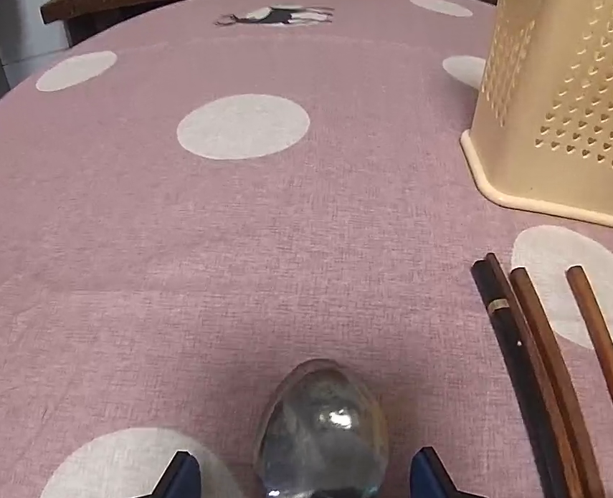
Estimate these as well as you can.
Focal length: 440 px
| distance from camera to point 346,486 | 9.9 cm |
| point 96,476 distance from viewpoint | 11.0 cm |
| viewer distance to point 465,102 | 26.5 cm |
| point 436,16 depth | 40.3 cm |
| deeper of point 340,132 and point 383,254 | point 340,132 |
